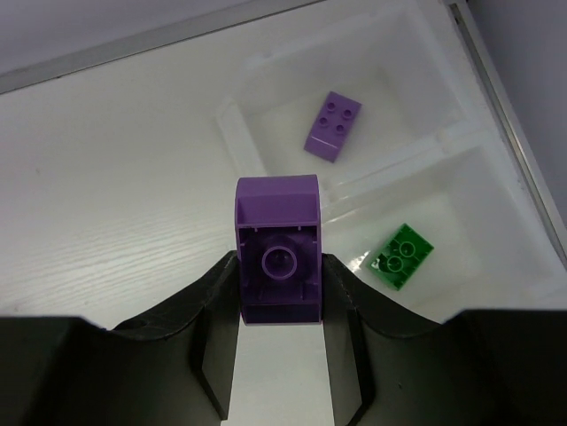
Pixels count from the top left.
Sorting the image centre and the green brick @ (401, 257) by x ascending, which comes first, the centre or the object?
the centre
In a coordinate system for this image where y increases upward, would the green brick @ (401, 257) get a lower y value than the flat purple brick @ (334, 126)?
yes
